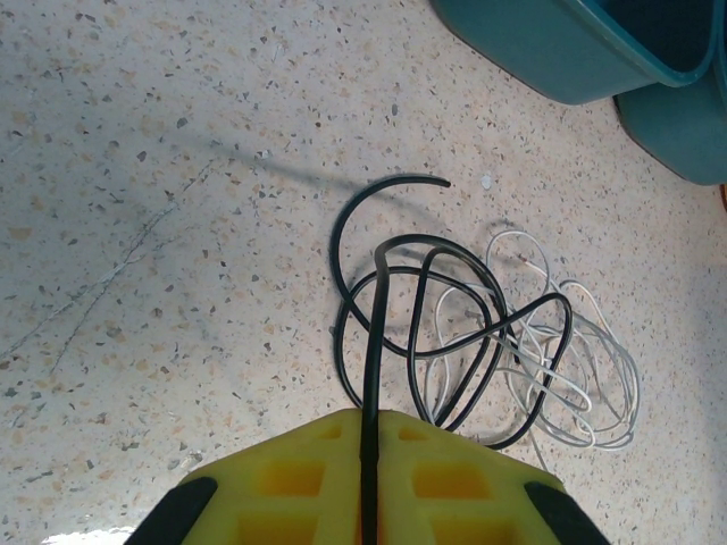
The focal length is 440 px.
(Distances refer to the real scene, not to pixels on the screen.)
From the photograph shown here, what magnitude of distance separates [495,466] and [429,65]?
0.654ft

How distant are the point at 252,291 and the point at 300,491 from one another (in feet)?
0.340

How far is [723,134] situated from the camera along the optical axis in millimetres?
261

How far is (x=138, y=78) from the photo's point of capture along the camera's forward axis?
0.150m

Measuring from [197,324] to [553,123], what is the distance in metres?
0.231

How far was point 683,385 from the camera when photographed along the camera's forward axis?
0.326m

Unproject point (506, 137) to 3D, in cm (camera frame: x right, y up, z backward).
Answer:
(7.8, 7.4, -24.2)

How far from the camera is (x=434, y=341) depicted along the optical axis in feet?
0.688

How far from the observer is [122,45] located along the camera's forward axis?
0.148 meters

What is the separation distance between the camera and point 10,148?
5.18 inches

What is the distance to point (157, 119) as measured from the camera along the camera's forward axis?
0.153 metres

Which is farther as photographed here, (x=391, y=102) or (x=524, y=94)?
(x=524, y=94)

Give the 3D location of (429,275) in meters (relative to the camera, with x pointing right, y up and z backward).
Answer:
(0.031, -0.002, -0.207)

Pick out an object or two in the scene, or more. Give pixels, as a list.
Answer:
- thin black looped wire [457,336]

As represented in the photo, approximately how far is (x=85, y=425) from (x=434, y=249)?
15.2 centimetres

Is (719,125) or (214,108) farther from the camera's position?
(719,125)

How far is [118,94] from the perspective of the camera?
0.147 metres

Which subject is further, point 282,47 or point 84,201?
point 282,47
